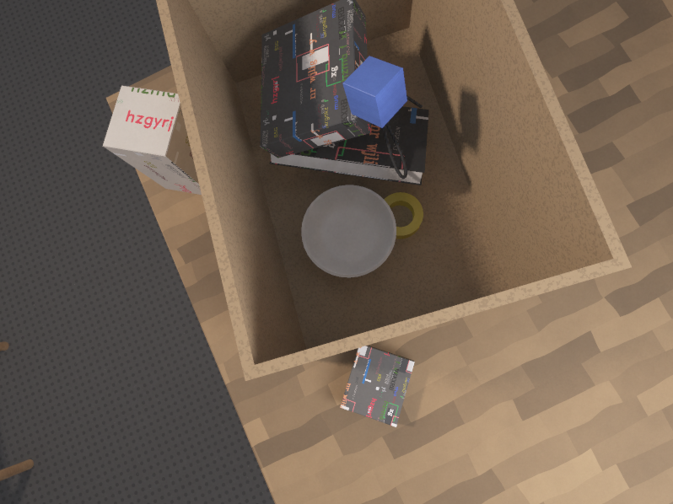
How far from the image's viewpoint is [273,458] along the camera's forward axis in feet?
1.553

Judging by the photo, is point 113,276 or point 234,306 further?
point 113,276

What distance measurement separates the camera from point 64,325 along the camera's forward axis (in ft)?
4.462

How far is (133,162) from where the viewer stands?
17.87 inches

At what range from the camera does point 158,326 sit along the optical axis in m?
1.331

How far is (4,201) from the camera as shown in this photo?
1.463 metres

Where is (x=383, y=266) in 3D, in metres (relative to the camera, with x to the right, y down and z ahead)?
(0.056, 0.018, 0.499)

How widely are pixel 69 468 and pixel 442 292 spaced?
136.9 cm

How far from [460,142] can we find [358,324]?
0.244 m

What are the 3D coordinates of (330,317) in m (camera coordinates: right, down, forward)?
(-0.007, 0.077, 0.494)

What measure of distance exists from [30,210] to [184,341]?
731 millimetres

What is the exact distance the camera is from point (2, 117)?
152.7 cm

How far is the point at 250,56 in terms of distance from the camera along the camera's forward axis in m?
0.521

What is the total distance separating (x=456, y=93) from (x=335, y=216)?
0.191 metres

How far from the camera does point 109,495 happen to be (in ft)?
4.104

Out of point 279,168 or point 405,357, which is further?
point 279,168

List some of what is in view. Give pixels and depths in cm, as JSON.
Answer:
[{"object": "box", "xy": [311, 79], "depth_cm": 41.8}, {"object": "cube", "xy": [375, 91], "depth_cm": 34.2}]

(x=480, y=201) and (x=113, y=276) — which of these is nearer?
(x=480, y=201)
